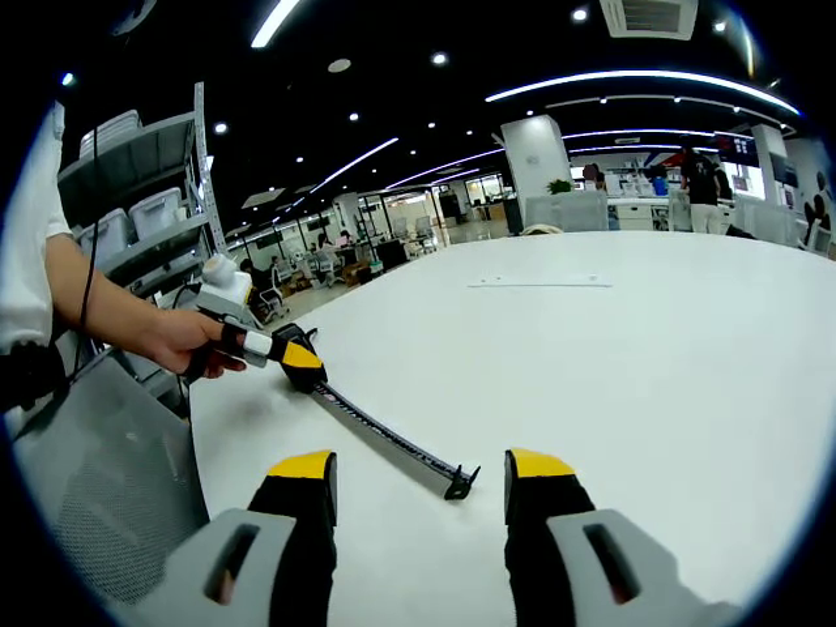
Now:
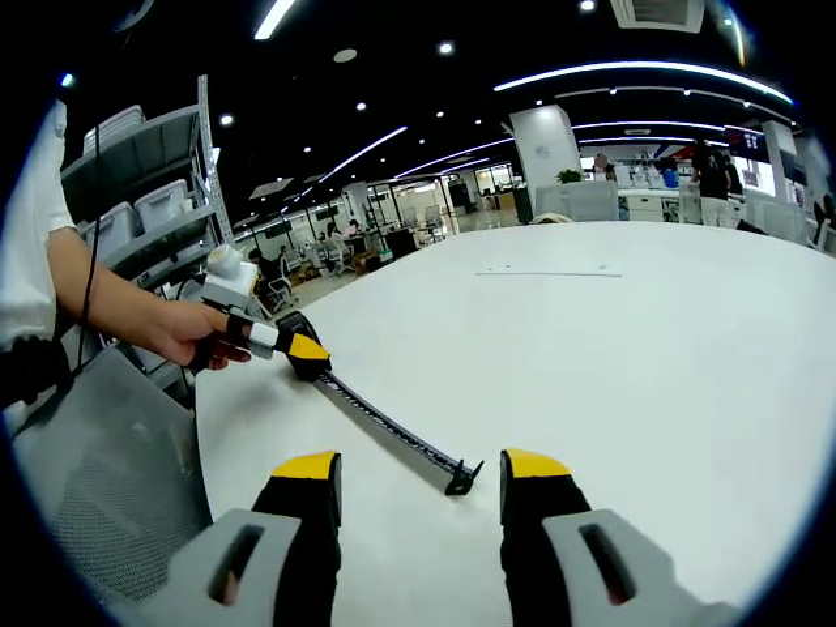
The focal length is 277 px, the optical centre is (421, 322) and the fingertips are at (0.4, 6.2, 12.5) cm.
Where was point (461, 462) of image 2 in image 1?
[459, 468]
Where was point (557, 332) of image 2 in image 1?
[550, 342]
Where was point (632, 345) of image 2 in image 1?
[626, 353]
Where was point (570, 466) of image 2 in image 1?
[573, 466]
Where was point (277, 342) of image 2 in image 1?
[271, 351]
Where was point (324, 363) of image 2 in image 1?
[319, 373]
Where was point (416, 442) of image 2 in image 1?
[414, 450]
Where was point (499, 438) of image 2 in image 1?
[495, 444]
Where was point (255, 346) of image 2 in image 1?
[249, 355]
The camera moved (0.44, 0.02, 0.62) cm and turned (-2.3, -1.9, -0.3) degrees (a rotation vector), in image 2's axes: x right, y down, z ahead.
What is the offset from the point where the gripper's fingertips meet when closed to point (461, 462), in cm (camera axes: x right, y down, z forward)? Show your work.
Match in image 1: (459, 468)
Lens distortion: too large to triangulate
Depth by eye ≈ 14.8 cm
Right of the camera ≈ 2.4 cm
Down from the camera ≈ 8.3 cm
From the fingertips = (right, down, depth) − fingertips = (2.4, 8.3, 14.8) − (0.4, 6.2, 12.5) = (2.0, 2.1, 2.3) cm
If I closed now, would that point be between the fingertips? no
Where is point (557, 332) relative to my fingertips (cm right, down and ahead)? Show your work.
Match in image 1: (550, 342)
Lens distortion: small
Without the rotation = (550, 342) rotated by (2.3, 1.9, 0.3) degrees = (561, 332)
Shift in x = 561 − 557 = 4 px, too small to triangulate
Depth by eye ≈ 28.6 cm
Right of the camera ≈ 15.3 cm
Down from the camera ≈ 1.1 cm
From the fingertips = (right, down, depth) − fingertips = (15.3, 1.1, 28.6) − (0.4, 6.2, 12.5) = (14.9, -5.1, 16.1) cm
If I closed now, would that point be between the fingertips? no
